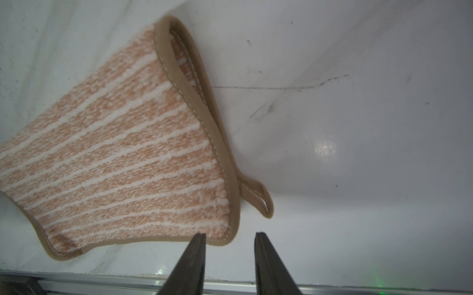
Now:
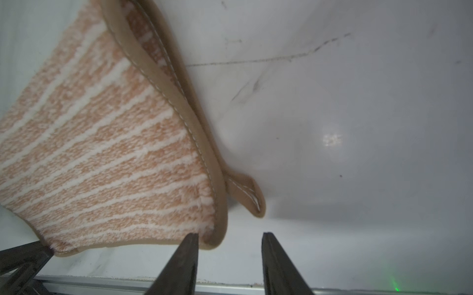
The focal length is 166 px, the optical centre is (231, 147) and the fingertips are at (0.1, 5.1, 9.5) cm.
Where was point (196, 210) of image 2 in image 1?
[211, 210]
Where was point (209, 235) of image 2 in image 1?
[223, 232]
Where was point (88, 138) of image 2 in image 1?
[117, 142]
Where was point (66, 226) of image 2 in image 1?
[78, 222]
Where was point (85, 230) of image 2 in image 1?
[98, 227]
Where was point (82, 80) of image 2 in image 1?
[125, 94]
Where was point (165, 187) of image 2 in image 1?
[185, 189]
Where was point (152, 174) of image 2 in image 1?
[173, 176]
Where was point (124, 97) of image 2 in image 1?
[159, 110]
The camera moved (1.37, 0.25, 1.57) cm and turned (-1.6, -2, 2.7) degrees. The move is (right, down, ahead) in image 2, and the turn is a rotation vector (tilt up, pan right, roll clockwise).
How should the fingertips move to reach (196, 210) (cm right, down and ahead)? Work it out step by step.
Match in image 1: (211, 210)
Lens distortion: small
Corrected for the turn = (211, 210) rotated by (1.6, 2, -2.7) degrees = (220, 205)
Disparity in x = 220 - 196 = 24 px
Pixels from centre = 220 - 231 = -11 px
Depth = (focal length * move right - pixels from centre * move ahead) / disparity = (166 * 1.37 - (-11) * 1.57) / 24 = (227.42 - (-17.27)) / 24 = 244.69 / 24 = 10.2 cm
Right of the camera ~ -2.1 cm
Down from the camera ~ 3.6 cm
From the fingertips = (right, down, depth) - fingertips = (-2.1, 3.6, 10.2) - (0.1, 5.1, 9.5) = (-2.2, -1.5, 0.7) cm
If I closed now, would that point be between the fingertips? maybe
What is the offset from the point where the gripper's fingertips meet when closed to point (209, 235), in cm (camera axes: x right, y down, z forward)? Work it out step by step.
Match in image 1: (223, 232)
Lens distortion: small
Corrected for the turn = (223, 232) rotated by (1.6, 2, -2.7) degrees = (233, 226)
Disparity in x = 233 - 209 = 24 px
Pixels from centre = 233 - 231 = 2 px
Depth = (focal length * move right - pixels from centre * move ahead) / disparity = (166 * 1.37 - 2 * 1.57) / 24 = (227.42 - 3.14) / 24 = 224.28 / 24 = 9.3 cm
Right of the camera ~ -1.2 cm
Down from the camera ~ 4.6 cm
From the fingertips = (right, down, depth) - fingertips = (-1.2, 4.6, 9.3) - (0.1, 5.1, 9.5) = (-1.3, -0.5, -0.2) cm
If I closed now, would that point be between the fingertips? yes
